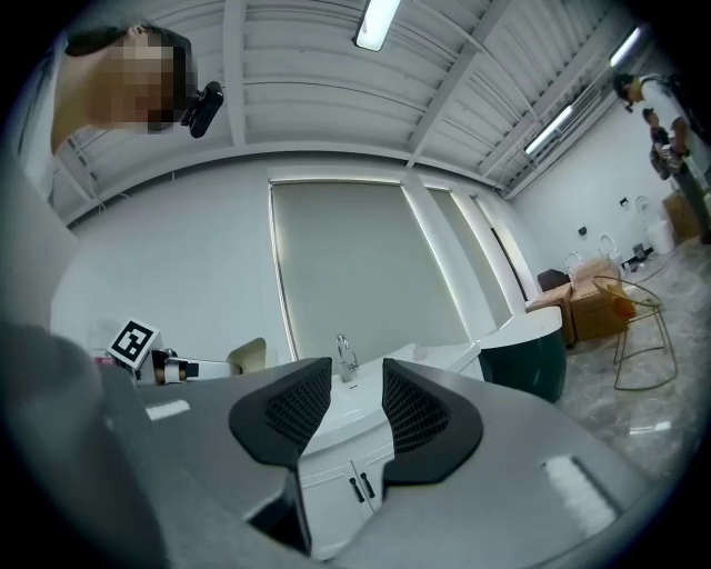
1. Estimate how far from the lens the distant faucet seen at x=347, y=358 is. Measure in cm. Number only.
85.0
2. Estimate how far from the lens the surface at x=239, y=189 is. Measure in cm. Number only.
112.8
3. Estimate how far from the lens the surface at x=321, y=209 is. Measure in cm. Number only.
147.1
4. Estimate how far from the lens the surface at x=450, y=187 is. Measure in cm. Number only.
228.0
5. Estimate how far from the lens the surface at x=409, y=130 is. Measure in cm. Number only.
157.9
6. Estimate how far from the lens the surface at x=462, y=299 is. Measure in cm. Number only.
148.9
